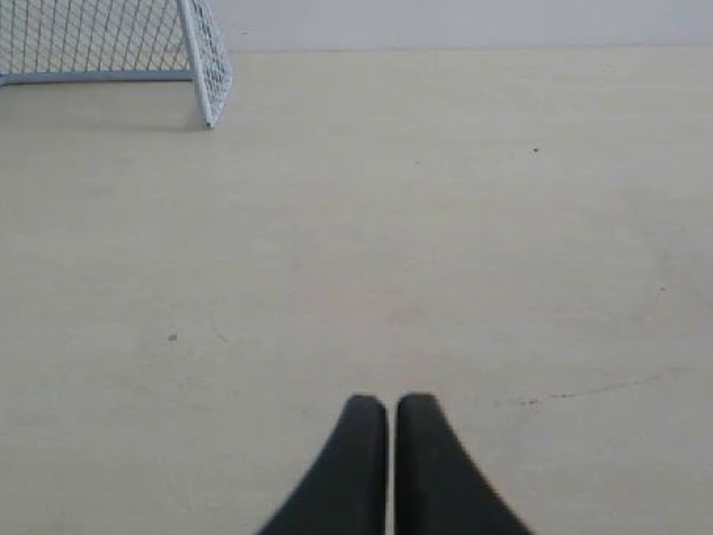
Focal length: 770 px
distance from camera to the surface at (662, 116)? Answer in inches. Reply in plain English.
Relative to the camera, the surface at (662, 116) sits at a depth of 22.0 inches.
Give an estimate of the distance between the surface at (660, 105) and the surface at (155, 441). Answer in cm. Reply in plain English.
The real-world distance between the surface at (660, 105) and the surface at (155, 441) is approximately 43.7 centimetres.
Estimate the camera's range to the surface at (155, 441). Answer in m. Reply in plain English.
The camera sees the surface at (155, 441) at a depth of 0.345 metres.
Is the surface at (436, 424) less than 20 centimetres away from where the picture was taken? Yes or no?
Yes.
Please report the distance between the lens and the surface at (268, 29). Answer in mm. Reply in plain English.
The camera sees the surface at (268, 29) at a depth of 690 millimetres.
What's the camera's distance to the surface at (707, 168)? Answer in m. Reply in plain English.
From where the picture was taken, the surface at (707, 168) is about 0.497 metres away.
